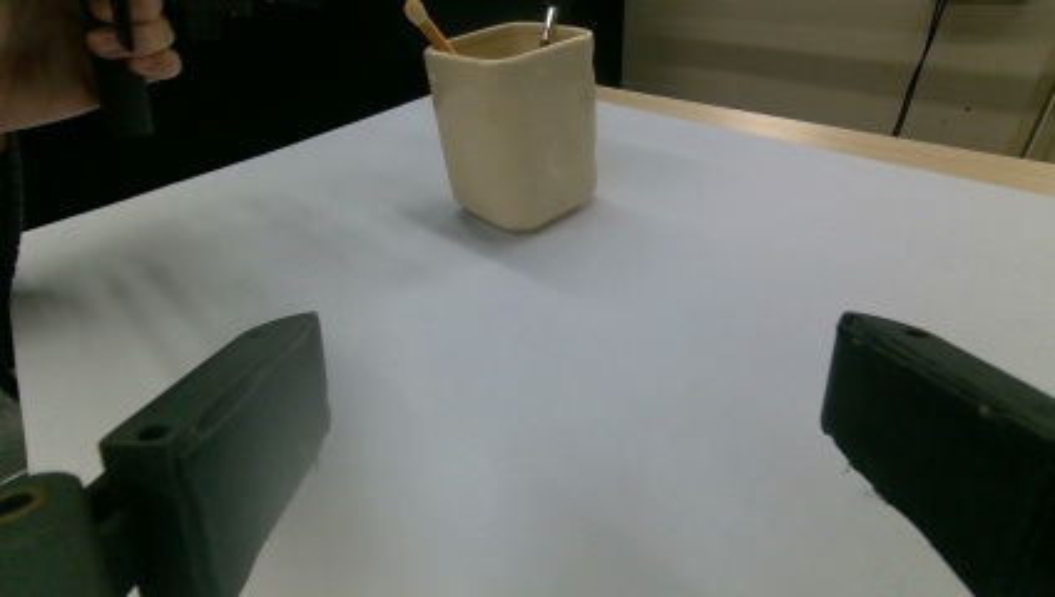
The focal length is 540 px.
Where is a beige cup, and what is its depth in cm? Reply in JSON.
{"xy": [513, 95], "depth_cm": 29.4}
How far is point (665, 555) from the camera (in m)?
0.176
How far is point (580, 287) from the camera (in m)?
0.299
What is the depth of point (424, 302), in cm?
30.6
